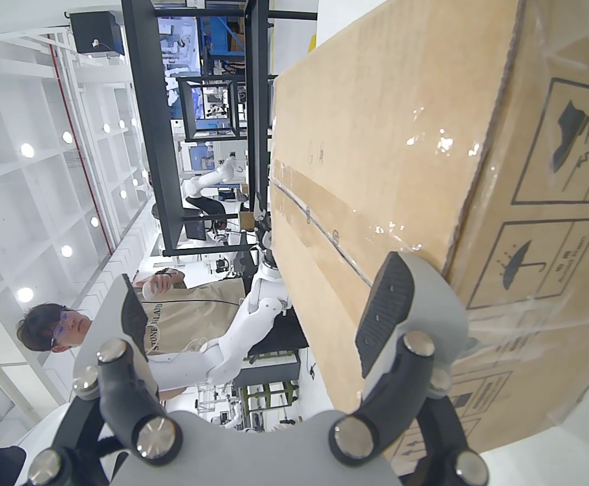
Query: Pixel (6, 73): how much farther than the cardboard box at (376, 137), in millimetres? Just the number.
Result: 2666
Query: Give me the range from the camera to pixel (347, 213). Answer in millimetres. Just the number.
Result: 159
Query: Which is at a greater distance from the camera, pixel (370, 334) or pixel (1, 169)?
Result: pixel (1, 169)
Query: From where this photo was taken, how far away is pixel (436, 271), in millimetres? Just the number.
Result: 92
